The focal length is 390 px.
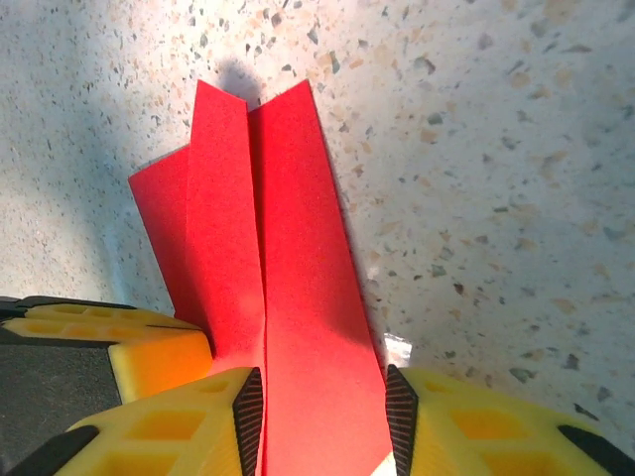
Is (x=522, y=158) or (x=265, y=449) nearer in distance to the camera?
(x=522, y=158)

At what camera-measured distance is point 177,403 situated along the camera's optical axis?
0.232 ft

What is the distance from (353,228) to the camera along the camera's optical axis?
3.78 inches

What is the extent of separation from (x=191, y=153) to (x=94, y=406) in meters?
0.081

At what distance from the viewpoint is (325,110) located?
92 mm

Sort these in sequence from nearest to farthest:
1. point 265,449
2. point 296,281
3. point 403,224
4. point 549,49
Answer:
point 549,49 < point 403,224 < point 296,281 < point 265,449

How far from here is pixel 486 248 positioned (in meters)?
0.077

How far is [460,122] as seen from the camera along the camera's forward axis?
0.075 meters

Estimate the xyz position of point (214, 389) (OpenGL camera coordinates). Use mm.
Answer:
(-21, -30, -78)

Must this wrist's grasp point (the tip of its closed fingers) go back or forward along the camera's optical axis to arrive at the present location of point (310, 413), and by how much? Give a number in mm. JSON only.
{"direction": "forward", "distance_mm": 29}

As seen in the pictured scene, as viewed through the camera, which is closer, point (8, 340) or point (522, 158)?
point (522, 158)

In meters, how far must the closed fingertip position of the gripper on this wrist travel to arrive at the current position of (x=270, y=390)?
0.044

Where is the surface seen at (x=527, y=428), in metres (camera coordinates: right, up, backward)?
(0.033, -0.030, -0.061)

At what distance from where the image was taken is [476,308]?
82 mm

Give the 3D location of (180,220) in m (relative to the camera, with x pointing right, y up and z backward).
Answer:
(-0.051, 0.008, -0.142)

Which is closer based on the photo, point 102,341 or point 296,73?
point 296,73

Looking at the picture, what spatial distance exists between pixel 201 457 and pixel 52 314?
11.1cm

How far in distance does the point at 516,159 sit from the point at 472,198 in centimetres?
1.1

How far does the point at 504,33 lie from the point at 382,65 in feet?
0.079

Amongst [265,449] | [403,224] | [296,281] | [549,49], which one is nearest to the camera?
[549,49]

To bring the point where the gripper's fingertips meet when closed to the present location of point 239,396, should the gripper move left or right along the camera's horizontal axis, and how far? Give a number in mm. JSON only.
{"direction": "left", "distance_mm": 17}

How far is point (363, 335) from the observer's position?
0.335 feet

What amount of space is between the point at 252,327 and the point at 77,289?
15.9 centimetres

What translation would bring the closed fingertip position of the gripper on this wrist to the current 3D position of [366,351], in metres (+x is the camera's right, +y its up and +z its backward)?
(0.011, 0.006, -0.010)

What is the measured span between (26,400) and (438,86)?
13.0 centimetres

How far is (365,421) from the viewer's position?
4.30 inches

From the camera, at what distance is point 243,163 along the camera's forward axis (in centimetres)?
11.1
